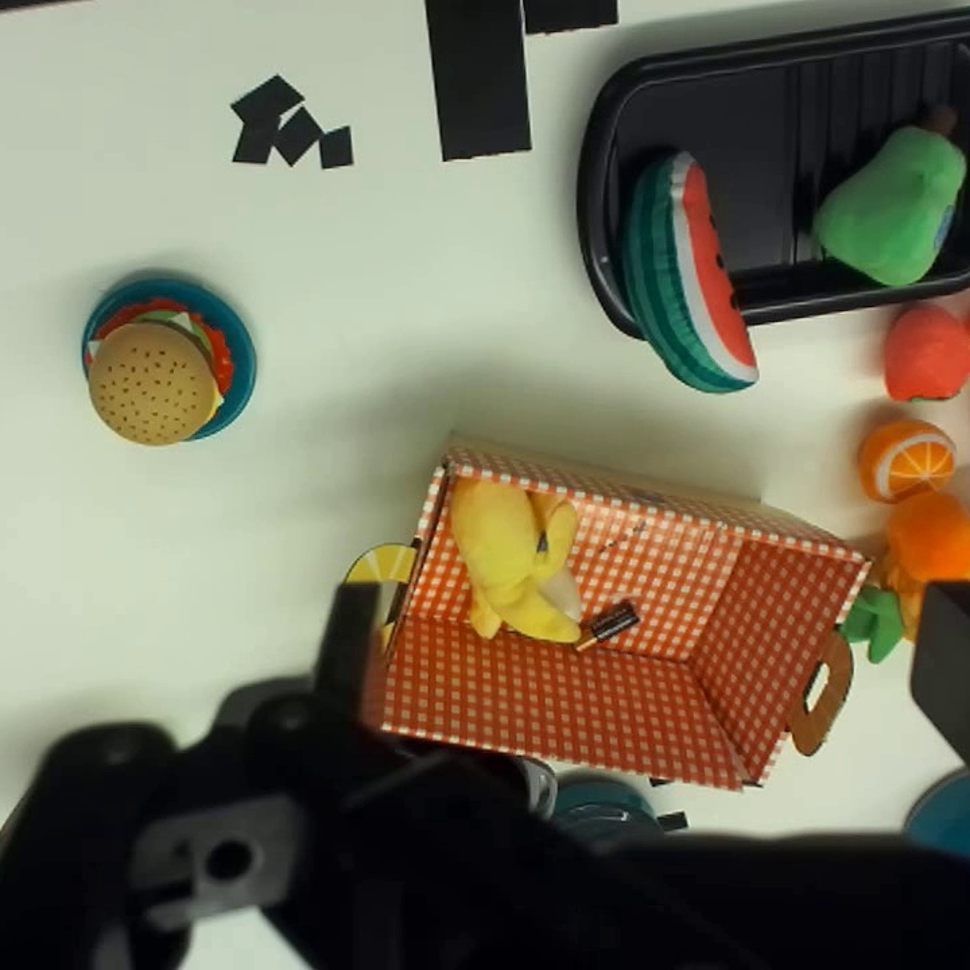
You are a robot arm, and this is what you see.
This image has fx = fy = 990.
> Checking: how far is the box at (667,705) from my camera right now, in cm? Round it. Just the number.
68
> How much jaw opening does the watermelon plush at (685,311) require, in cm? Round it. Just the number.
5
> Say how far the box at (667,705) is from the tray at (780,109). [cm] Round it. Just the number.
38
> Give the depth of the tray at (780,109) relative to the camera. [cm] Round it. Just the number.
55
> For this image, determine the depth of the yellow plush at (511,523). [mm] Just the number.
587
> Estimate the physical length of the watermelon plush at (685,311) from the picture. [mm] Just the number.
122
